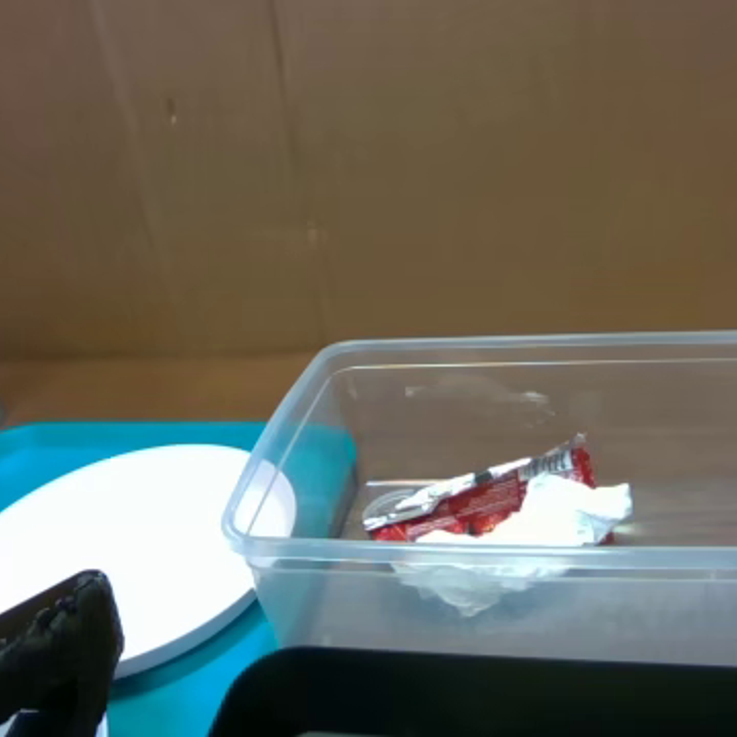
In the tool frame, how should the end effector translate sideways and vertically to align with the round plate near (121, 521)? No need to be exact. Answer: Shift 19 cm to the left and 19 cm down.
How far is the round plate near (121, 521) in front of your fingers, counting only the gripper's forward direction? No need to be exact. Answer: The round plate near (121, 521) is 26 cm ahead.
